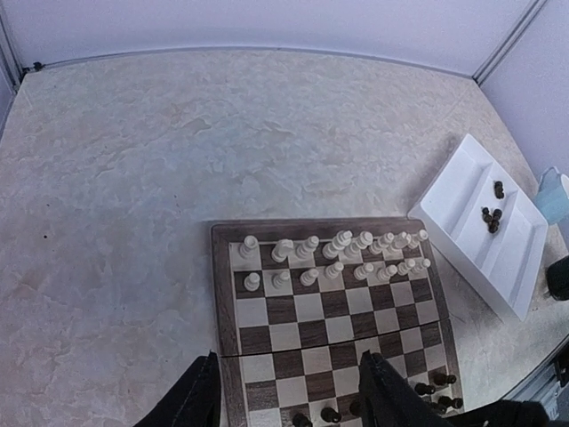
point [247, 77] camera distance: 50.0 cm.
the white tray near [462, 191] depth (from camera): 50.3 cm.
depth at point [436, 163]: 52.1 cm.
measured depth of the pale cup near [554, 196]: 46.8 cm.
the board near [293, 307] distance from viewpoint: 32.3 cm.
point [65, 205] z distance from camera: 33.1 cm.
the white tray near [462, 191] ↔ the board near [293, 307] distance: 38.4 cm.
viewer distance to point [352, 229]: 38.3 cm.
